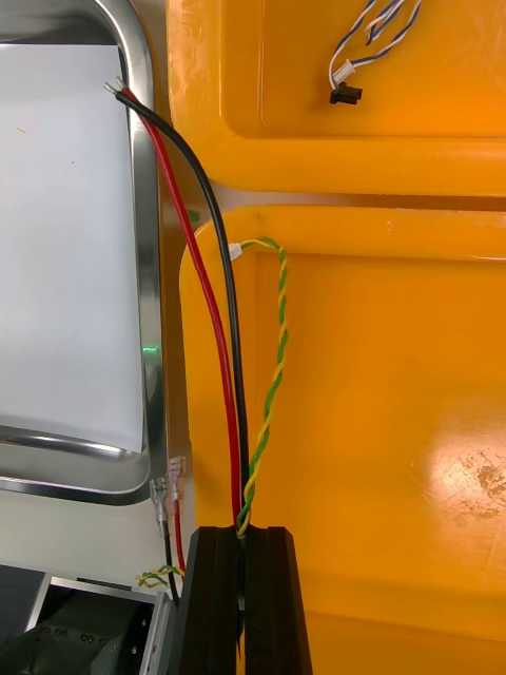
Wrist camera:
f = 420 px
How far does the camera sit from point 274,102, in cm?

Approximately 18 centimeters.

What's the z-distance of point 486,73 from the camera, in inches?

Approximately 6 inches.

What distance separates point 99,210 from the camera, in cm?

Approximately 20 centimeters.

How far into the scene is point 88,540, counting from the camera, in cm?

Approximately 31 centimeters.

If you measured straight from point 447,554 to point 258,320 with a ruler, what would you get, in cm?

Approximately 19 centimeters.

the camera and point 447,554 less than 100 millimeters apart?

No.

